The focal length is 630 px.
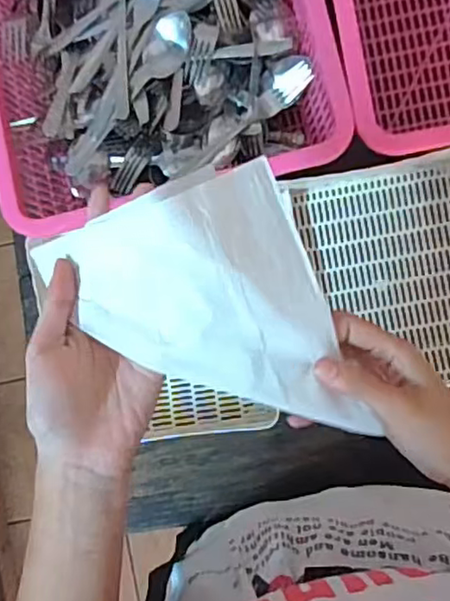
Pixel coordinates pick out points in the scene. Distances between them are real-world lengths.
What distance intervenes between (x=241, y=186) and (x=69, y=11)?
413 mm

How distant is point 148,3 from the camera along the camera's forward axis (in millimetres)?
589

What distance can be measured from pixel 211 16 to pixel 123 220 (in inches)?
13.57

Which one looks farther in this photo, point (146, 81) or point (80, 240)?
point (146, 81)

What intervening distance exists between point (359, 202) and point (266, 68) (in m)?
0.16

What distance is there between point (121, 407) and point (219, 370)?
0.180ft

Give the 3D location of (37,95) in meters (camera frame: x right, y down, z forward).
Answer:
(-0.186, -0.203, 0.626)

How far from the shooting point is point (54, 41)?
62.1 centimetres

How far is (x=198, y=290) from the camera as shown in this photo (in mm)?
317

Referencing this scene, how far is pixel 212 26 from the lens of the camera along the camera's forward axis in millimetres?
584

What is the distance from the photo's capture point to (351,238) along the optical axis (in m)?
0.63

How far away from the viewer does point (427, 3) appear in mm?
626

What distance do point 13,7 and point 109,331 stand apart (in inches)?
18.14

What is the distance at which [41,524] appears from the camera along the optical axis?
0.33 m

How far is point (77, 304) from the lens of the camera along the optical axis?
1.113 feet

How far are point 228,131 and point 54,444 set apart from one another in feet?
1.23

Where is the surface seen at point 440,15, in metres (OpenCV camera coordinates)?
(0.210, -0.278, 0.622)

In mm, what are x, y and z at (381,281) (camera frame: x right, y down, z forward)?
(154, -19, 627)

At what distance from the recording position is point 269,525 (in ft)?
1.44
